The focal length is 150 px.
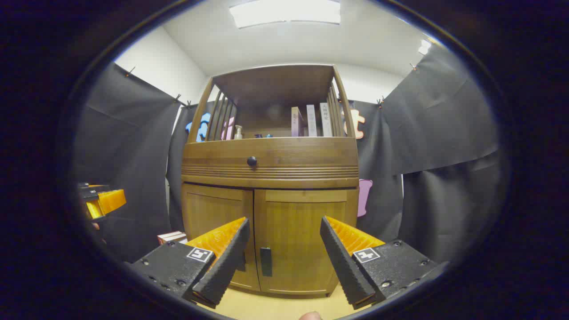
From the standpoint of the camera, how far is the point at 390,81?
116.2cm

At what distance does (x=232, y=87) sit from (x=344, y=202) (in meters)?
0.78

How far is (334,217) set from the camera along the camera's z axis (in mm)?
312

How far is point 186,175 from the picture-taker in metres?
0.36

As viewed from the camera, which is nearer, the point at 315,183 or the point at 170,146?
the point at 315,183

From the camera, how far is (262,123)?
0.77m

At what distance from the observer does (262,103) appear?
0.78 m

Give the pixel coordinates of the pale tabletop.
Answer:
(275, 306)

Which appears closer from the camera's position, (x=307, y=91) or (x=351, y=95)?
(x=307, y=91)

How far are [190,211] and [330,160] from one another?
443 millimetres

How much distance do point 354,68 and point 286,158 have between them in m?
1.89

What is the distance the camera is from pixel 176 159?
34.10 inches

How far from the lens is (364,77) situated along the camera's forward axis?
121.8 cm

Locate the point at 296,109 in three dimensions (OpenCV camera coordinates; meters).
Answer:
(0.055, -0.301, 0.657)

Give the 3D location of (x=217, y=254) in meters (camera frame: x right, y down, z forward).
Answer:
(-0.045, 0.068, 0.068)

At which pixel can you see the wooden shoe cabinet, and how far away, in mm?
[269, 178], 338 mm

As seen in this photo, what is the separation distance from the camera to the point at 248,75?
0.55m

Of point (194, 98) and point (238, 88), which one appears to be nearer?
point (238, 88)

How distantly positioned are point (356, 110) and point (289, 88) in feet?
2.23
